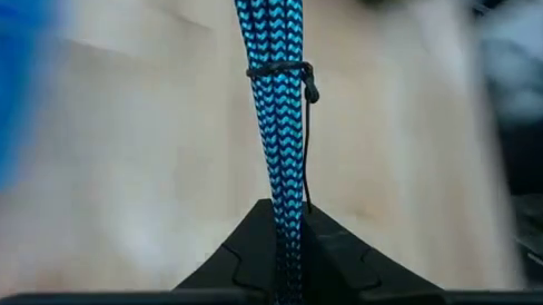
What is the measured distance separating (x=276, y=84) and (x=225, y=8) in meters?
0.271

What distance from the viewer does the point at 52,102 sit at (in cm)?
22.6

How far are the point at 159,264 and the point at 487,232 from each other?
0.400 meters

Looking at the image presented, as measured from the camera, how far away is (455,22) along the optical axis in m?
0.555

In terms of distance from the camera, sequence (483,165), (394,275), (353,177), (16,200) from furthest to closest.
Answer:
(483,165)
(353,177)
(16,200)
(394,275)

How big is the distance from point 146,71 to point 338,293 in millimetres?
245

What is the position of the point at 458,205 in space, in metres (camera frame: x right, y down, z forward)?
(0.219, 0.062, 0.432)

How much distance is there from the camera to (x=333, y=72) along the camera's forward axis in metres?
0.376

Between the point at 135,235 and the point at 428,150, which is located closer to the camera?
the point at 135,235

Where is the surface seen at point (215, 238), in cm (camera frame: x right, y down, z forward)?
(-4.1, 6.3, 26.1)

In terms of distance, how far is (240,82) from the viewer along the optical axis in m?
0.310

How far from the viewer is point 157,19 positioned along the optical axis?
28.3 cm

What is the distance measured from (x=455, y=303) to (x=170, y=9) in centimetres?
30.6

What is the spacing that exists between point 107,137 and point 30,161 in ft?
0.157

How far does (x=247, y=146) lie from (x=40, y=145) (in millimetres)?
148

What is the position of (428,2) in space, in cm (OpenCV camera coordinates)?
(22.7, -21.7, 52.8)

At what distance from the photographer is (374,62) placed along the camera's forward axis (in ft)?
1.373

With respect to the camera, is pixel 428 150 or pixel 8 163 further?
pixel 428 150

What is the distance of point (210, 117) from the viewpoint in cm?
28.6

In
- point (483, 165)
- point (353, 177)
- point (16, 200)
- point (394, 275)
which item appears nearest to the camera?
point (394, 275)

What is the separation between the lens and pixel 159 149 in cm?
25.6

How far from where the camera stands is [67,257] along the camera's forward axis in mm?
208

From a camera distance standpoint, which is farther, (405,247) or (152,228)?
(405,247)
